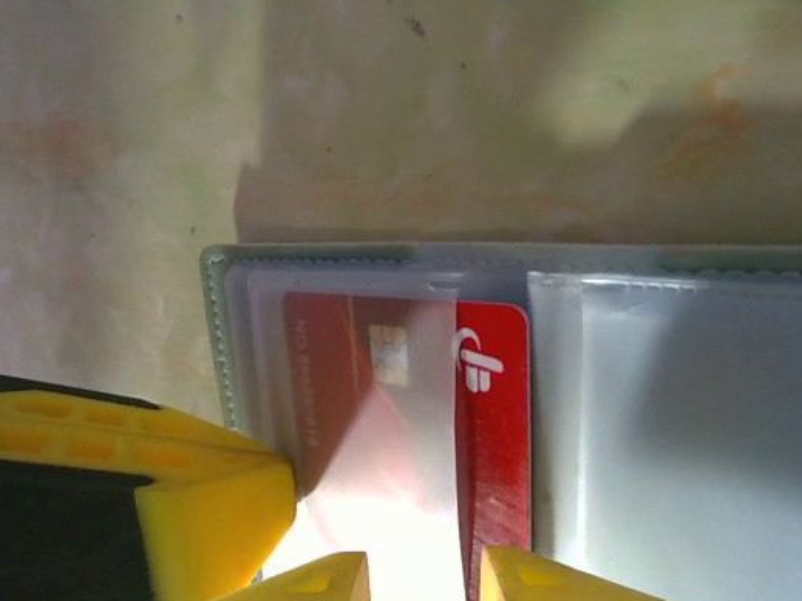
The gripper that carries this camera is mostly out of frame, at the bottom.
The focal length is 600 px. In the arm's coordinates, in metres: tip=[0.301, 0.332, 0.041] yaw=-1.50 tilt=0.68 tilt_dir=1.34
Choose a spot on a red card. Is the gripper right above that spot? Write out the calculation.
Red card: pixel (490, 419)
Going straight down, the gripper lands at: (485, 526)
Gap right in the picture: about 0.000 m
Gap up in the picture: about 0.021 m
Picture right, in the arm's axes = (cos(yaw), sin(yaw)) = (cos(-1.50), sin(-1.50)) = (0.071, -0.997)
Picture up, in the arm's axes = (-sin(yaw), cos(yaw)) = (0.997, 0.071)
Move = gap right * picture right + gap up * picture up = 0.000 * (0.071, -0.997) + 0.021 * (0.997, 0.071) = (0.021, 0.001) m
Goal = tip + move = (0.301, 0.332) + (0.021, 0.001) = (0.322, 0.333) m
Distance to move = sqrt(0.021^2 + 0.001^2) = 0.021 m
Lined up (within 0.02 m)? 0.021 >= 0.02, so no
